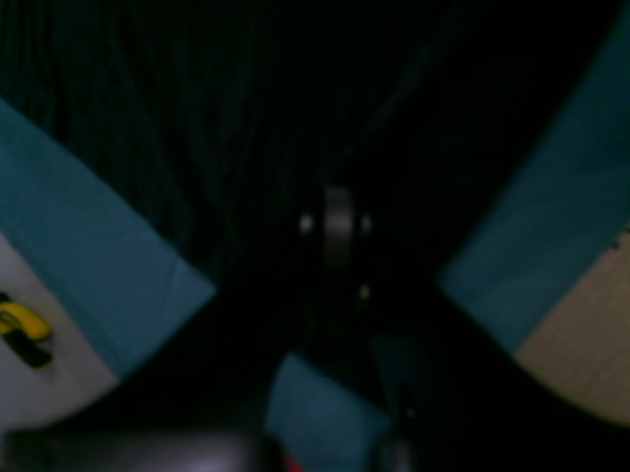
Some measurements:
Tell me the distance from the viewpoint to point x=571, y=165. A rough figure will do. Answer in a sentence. From where the picture was taken, point x=571, y=165 is about 11 cm away.
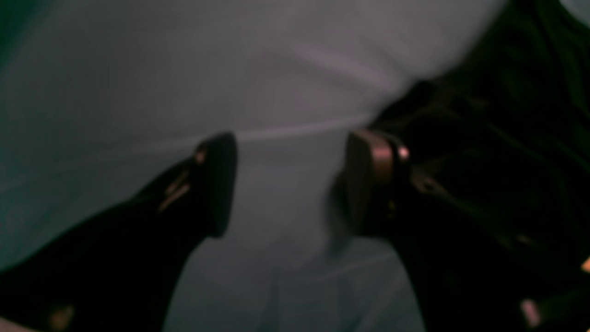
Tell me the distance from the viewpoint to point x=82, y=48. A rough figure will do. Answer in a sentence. From where the picture was taken, point x=82, y=48 is about 21 cm away.
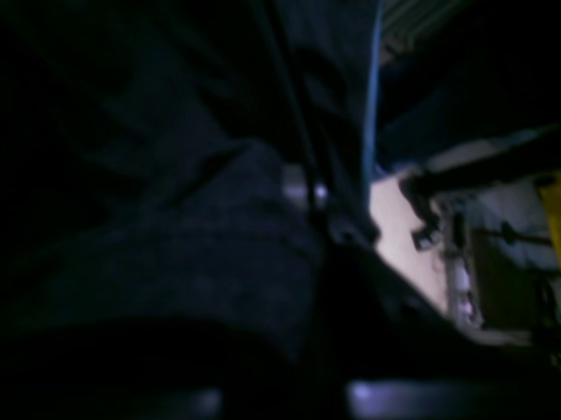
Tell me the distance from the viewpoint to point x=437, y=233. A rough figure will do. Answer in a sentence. From where the picture was taken, point x=437, y=233 is about 192 cm away.
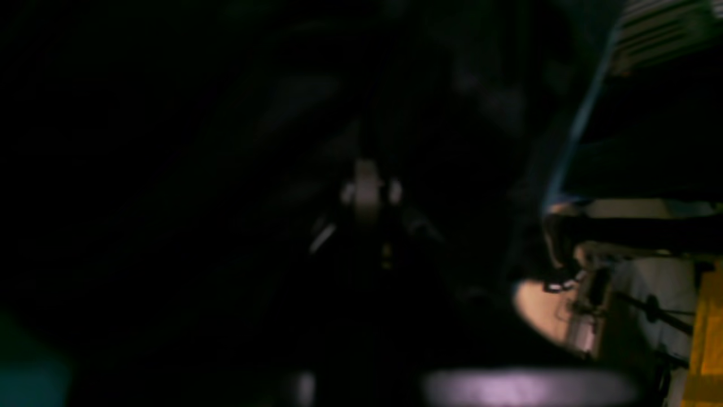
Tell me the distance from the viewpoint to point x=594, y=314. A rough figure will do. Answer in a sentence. From where the picture was taken, point x=594, y=314 is about 181 cm away.
